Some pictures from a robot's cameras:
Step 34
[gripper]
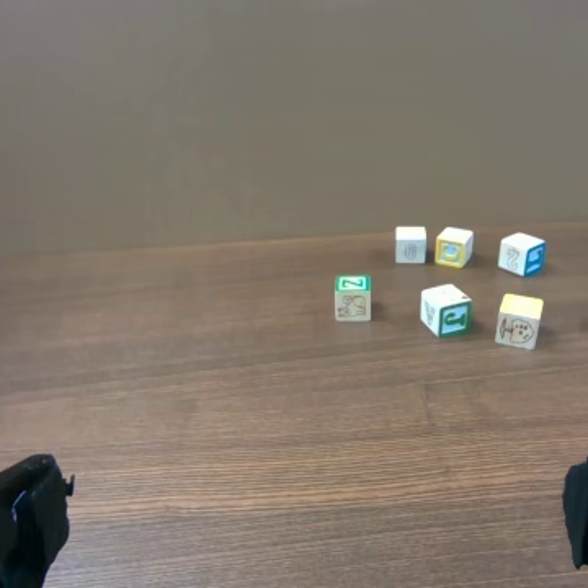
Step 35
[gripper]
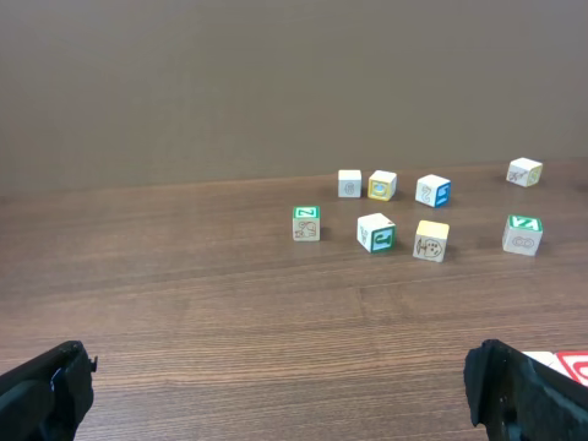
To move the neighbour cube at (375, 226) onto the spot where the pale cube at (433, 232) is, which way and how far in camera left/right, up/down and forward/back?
Right: 2.2 inches, down: 0.2 inches, back: 0.7 inches.
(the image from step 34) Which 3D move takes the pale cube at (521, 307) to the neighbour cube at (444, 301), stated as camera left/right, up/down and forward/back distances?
Left: 2.2 inches, up: 0.2 inches, forward: 0.6 inches.
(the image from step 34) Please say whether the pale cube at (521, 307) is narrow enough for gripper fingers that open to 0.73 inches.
No.
